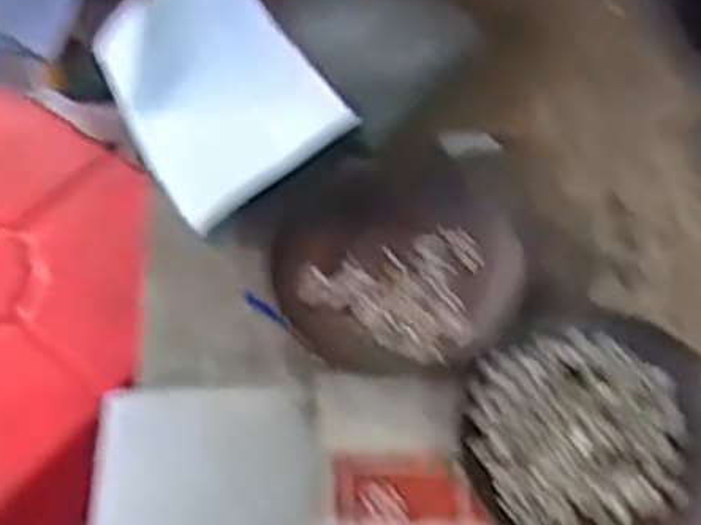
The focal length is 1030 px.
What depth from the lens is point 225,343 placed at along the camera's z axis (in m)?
0.462

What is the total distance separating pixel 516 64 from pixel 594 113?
0.051 m

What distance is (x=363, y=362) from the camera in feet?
1.479

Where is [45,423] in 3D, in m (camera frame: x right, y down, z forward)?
(-0.169, 0.089, 0.581)

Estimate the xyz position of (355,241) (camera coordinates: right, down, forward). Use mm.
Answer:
(2, -10, 481)

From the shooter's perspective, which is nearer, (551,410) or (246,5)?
(551,410)

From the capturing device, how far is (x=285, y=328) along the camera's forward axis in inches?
18.33

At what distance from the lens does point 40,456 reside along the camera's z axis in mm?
574

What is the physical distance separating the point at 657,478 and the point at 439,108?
22.3cm

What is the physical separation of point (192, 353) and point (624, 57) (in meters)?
0.292

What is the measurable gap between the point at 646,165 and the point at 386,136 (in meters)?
0.137

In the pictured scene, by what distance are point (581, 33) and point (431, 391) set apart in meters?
0.252

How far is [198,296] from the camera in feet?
1.559

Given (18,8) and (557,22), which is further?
(18,8)

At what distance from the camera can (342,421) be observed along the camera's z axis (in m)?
0.435

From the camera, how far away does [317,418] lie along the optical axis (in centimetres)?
43.6

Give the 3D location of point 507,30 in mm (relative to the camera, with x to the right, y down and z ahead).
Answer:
(88, -130, 576)

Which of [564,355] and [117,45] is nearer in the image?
[564,355]

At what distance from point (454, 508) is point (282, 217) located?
6.22 inches

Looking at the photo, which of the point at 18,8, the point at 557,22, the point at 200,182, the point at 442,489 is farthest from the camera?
the point at 18,8

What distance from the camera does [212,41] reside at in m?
0.512

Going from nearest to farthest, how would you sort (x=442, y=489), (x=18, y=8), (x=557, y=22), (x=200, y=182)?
1. (x=442, y=489)
2. (x=200, y=182)
3. (x=557, y=22)
4. (x=18, y=8)

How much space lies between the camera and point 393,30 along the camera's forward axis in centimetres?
54.4
